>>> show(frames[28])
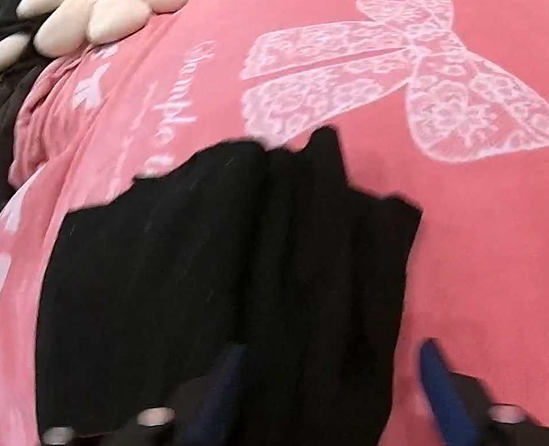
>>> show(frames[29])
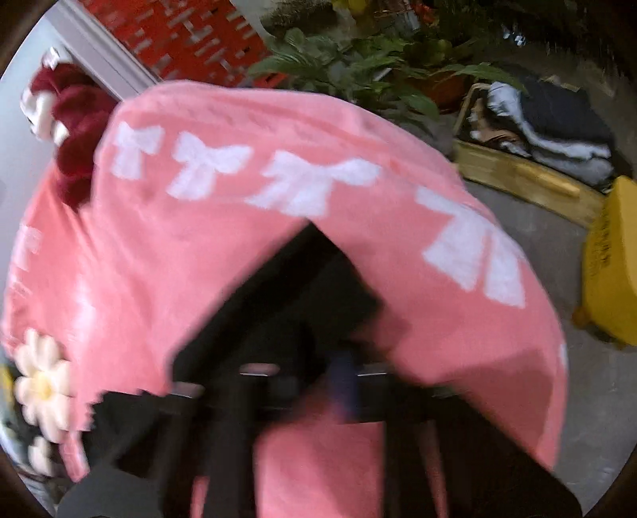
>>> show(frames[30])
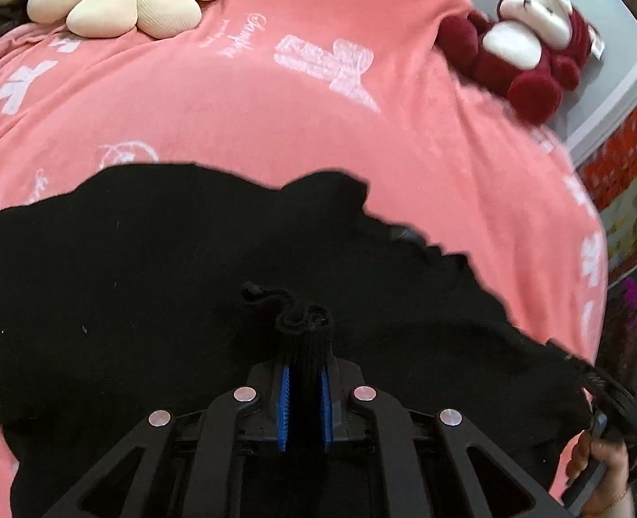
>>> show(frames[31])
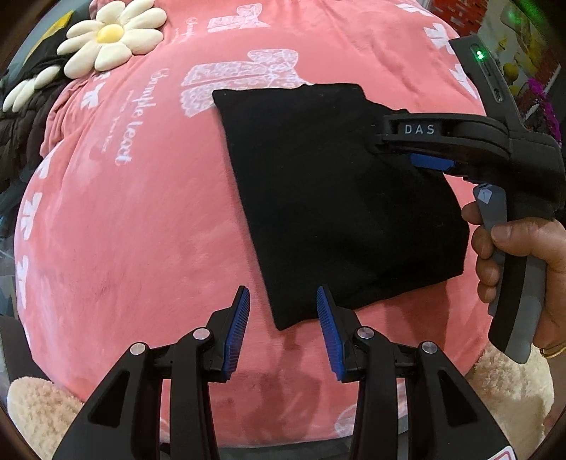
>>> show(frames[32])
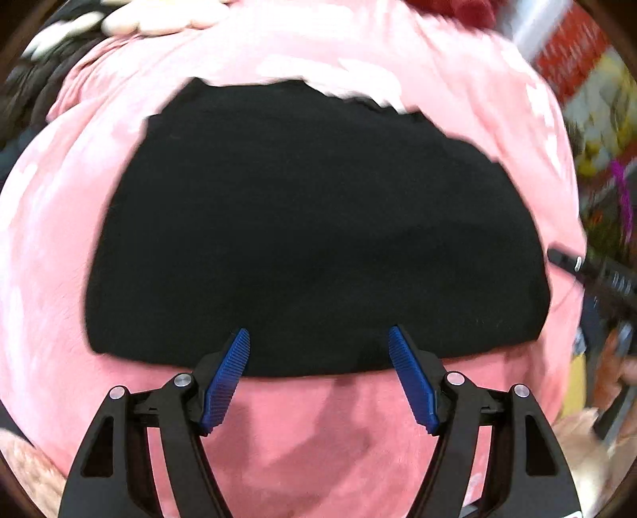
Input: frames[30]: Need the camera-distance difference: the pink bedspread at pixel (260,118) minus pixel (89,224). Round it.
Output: About 14 centimeters.
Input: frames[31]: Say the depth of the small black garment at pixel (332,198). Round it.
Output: About 19 centimeters.
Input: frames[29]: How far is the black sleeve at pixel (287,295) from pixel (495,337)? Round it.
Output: About 11 centimeters.
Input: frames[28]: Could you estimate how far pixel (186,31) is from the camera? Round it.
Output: About 50 centimeters.
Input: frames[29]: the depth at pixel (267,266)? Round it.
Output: About 11 centimeters.
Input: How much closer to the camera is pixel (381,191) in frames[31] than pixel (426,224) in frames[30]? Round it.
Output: 8 centimeters.
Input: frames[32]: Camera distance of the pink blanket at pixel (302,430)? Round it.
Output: About 12 centimeters.
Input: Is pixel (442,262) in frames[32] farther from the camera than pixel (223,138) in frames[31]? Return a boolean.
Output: False
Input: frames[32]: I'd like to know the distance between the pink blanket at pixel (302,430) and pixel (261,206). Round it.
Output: About 14 centimeters.
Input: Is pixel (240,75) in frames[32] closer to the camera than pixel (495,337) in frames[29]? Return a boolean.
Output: False
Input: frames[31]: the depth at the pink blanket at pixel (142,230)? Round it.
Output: About 18 centimeters.
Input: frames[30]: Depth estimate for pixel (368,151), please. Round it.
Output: About 30 centimeters.
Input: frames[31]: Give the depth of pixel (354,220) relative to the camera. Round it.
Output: About 18 centimeters.
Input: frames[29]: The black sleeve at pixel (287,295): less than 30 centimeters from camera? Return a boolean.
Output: True
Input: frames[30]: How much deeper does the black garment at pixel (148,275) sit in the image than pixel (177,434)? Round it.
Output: About 5 centimeters.
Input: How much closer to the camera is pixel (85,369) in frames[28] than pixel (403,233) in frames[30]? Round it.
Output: 6 centimeters.
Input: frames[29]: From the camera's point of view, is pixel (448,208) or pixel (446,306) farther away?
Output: Pixel (448,208).
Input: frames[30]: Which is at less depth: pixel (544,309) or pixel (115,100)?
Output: Pixel (115,100).
